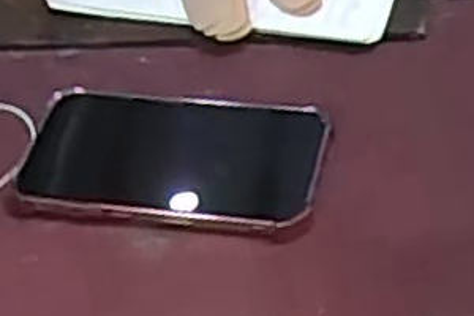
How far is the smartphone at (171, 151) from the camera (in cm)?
49.4
